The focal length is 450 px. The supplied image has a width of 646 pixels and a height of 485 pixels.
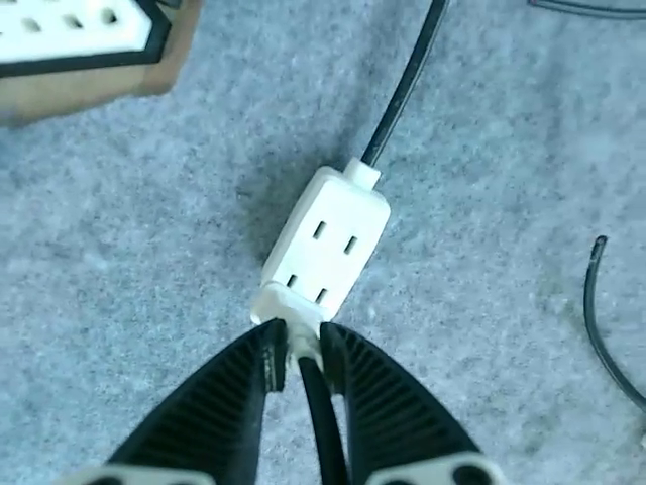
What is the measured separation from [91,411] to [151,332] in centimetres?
4.4

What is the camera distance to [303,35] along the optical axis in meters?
0.140

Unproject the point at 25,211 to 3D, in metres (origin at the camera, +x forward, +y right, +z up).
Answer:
(0.148, -0.101, 0.010)

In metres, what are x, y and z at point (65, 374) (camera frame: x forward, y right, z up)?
(0.172, -0.102, -0.049)

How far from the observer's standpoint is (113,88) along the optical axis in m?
0.135

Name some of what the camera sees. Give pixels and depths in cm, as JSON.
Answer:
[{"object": "white outlet socket", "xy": [325, 248], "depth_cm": 14.7}, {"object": "white two-prong plug", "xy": [288, 307], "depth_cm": 14.5}, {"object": "white power strip", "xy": [61, 28], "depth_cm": 12.0}, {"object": "grey table", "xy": [505, 303], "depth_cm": 19.0}]

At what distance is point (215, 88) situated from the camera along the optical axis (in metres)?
0.142

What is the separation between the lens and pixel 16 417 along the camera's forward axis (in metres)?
0.176

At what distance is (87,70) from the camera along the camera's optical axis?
130mm

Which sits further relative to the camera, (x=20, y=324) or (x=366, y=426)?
(x=20, y=324)

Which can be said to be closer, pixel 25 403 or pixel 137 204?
pixel 137 204

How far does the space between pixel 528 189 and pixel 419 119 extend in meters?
0.051

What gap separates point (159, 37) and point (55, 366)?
124mm

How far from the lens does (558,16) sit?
0.148 meters

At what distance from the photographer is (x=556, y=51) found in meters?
0.153

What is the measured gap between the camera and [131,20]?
123mm

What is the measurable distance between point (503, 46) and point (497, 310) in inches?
4.00

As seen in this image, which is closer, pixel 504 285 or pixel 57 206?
pixel 57 206
